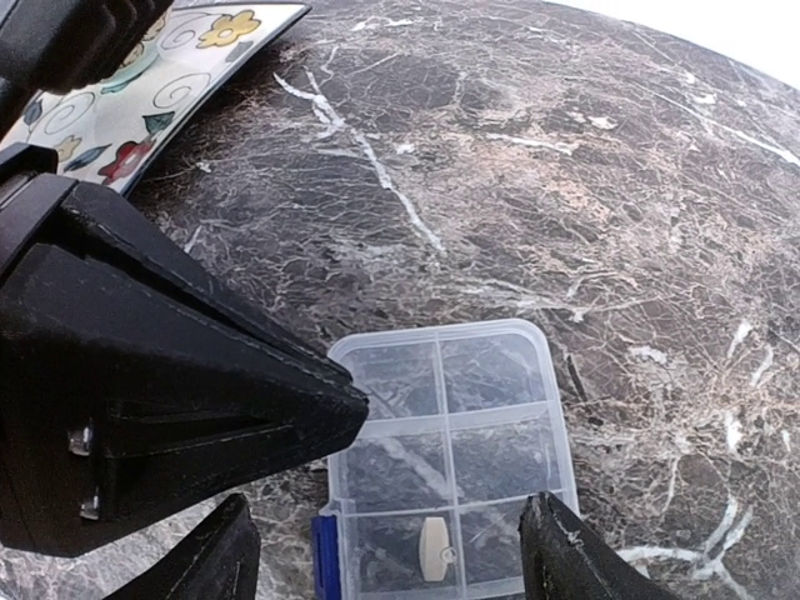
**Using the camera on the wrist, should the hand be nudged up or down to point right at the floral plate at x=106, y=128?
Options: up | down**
up

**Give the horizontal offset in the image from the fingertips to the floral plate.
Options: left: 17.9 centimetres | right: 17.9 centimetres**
left: 17.9 centimetres

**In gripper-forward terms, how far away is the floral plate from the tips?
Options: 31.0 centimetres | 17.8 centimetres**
17.8 centimetres

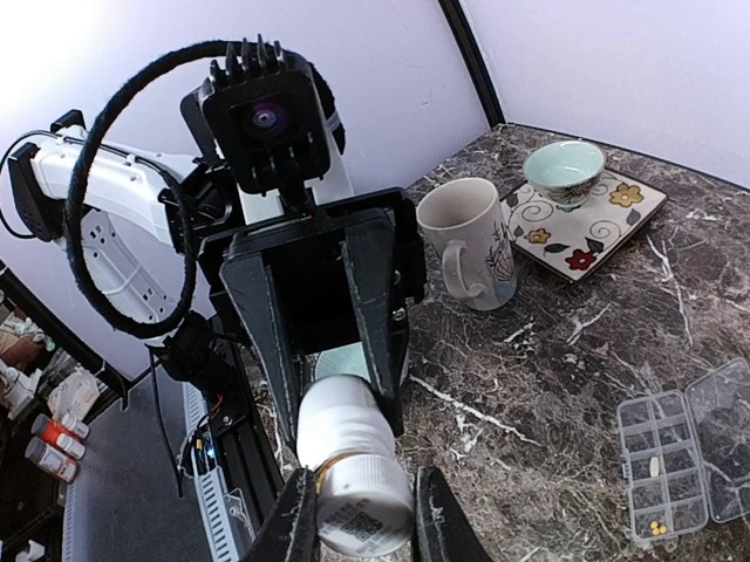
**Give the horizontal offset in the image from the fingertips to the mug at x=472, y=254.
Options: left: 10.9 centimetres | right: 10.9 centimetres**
right: 10.9 centimetres

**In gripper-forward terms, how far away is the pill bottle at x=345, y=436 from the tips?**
1.2 centimetres

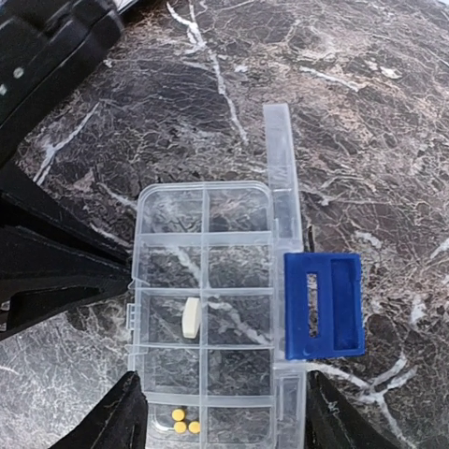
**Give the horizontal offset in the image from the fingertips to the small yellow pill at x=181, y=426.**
left: 2.0 centimetres

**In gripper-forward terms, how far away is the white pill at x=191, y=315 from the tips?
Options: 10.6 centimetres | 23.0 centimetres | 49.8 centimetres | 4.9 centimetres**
4.9 centimetres

